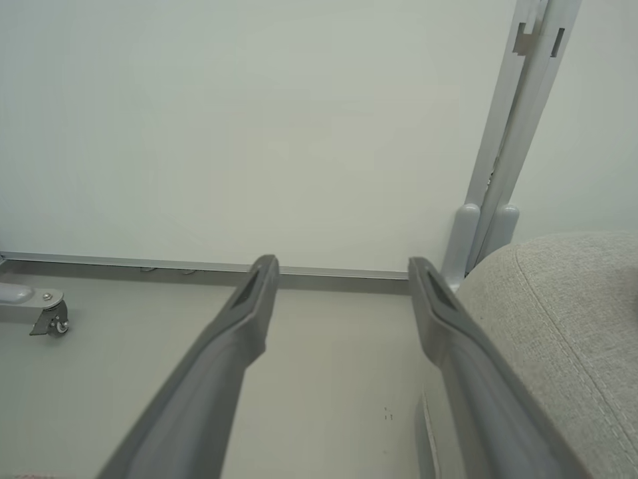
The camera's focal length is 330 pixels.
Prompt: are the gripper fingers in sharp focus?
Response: No, they look soft and a bit blurry.

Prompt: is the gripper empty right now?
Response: yes, nothing between the fingers

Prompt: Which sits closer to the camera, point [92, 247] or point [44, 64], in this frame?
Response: point [44, 64]

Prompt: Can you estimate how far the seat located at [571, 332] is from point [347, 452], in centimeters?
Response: approx. 37.2 centimeters

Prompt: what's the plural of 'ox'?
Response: oxen

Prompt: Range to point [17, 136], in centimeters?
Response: approx. 58.4 centimeters

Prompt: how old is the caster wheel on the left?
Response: can't tell from a photo

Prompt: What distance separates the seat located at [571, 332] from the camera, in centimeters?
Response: approx. 20.9 centimeters

